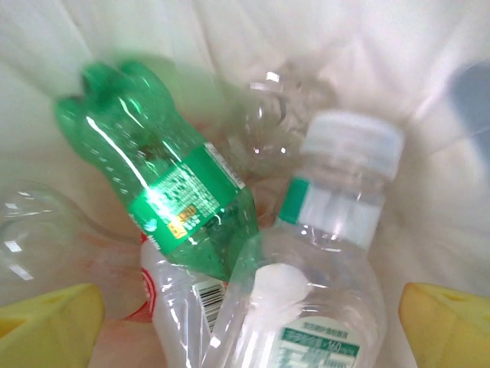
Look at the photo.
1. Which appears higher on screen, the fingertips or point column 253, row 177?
point column 253, row 177
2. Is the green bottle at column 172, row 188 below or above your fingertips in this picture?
above
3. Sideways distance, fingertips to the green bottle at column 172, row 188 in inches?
left: 1.5
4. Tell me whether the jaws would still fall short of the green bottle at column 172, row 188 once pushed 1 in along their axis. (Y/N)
Y
